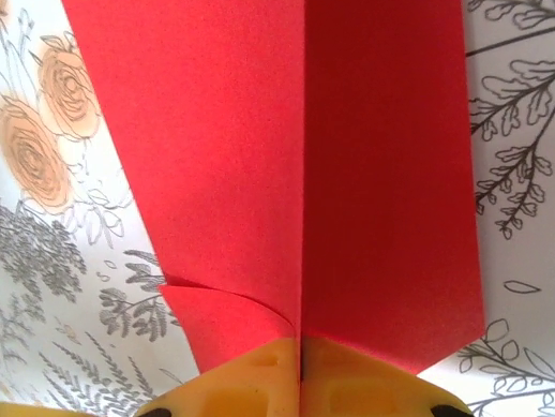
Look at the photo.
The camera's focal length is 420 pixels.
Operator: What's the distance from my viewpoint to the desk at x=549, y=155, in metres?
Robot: 0.063 m.
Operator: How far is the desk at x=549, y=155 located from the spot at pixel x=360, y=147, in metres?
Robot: 0.031 m.
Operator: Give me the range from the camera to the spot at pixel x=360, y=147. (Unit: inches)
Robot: 3.1 in.
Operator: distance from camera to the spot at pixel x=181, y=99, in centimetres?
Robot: 9.9 cm.
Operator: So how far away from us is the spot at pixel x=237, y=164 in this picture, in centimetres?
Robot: 9.8 cm.
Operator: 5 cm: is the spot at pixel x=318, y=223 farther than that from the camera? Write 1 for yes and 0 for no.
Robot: 1
